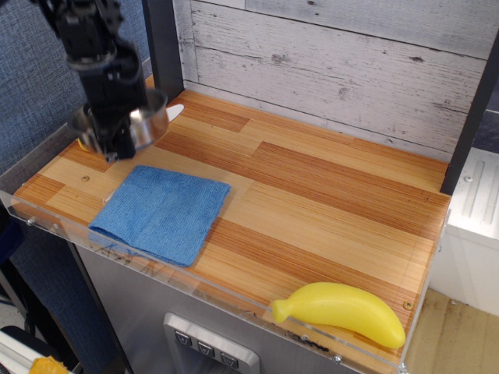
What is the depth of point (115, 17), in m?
0.363
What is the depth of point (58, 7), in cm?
35.6
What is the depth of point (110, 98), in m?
0.390
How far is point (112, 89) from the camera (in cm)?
38.4
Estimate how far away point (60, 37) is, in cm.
36.3
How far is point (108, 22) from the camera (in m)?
0.348
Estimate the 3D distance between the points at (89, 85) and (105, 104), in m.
0.023
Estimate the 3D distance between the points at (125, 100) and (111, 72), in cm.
2.9
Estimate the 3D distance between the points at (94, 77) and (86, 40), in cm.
3.1
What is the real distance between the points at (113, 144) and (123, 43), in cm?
8.2
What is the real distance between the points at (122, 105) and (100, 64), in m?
0.045
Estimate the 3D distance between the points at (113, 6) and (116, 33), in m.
0.019
